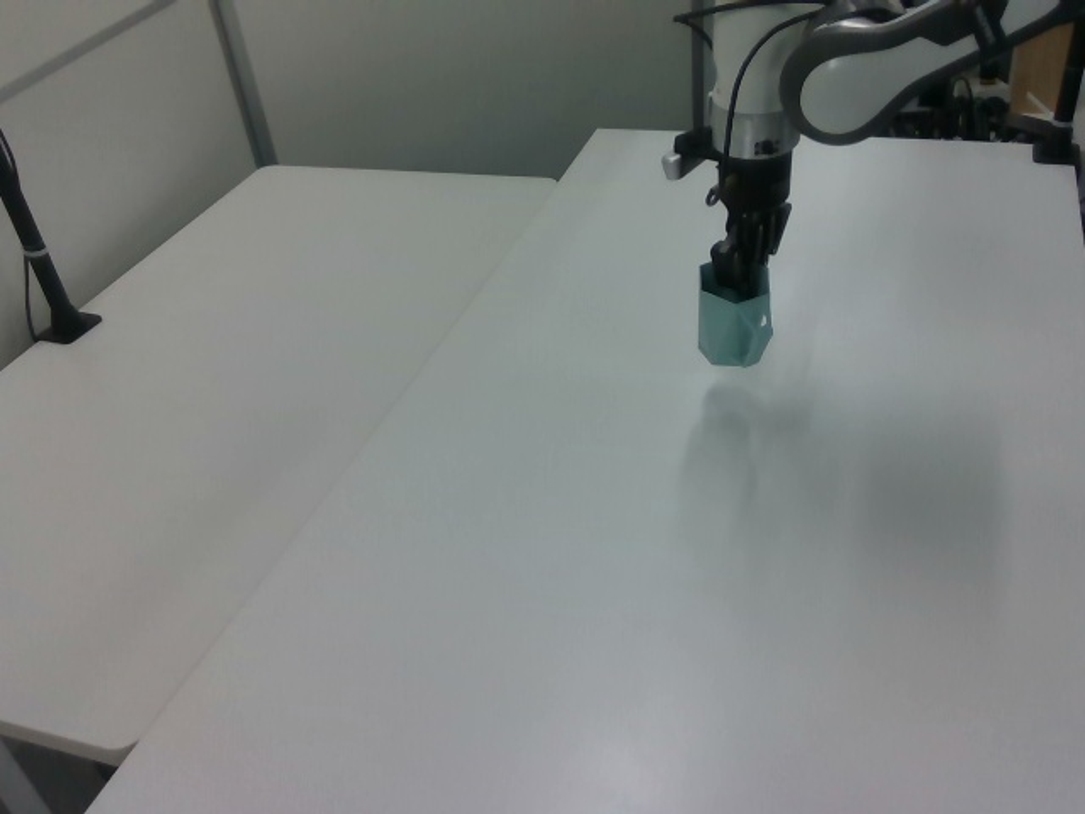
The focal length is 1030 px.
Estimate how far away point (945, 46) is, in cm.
83.7
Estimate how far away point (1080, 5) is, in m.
0.808
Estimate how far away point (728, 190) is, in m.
1.066
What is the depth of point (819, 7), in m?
0.940
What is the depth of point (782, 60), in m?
0.961
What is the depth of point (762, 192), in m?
1.051
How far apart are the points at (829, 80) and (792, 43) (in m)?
0.111
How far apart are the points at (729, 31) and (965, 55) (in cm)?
21.6
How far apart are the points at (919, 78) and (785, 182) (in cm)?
21.6
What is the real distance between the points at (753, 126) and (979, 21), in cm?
23.1
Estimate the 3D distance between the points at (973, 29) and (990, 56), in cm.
2.9
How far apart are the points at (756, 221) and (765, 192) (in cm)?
4.4
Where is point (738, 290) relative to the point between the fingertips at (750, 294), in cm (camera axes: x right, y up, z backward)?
-1.7, 0.2, 1.8
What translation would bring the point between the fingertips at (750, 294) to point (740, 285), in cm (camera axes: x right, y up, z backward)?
-1.6, 0.7, 2.3
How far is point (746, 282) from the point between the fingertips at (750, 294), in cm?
3.5
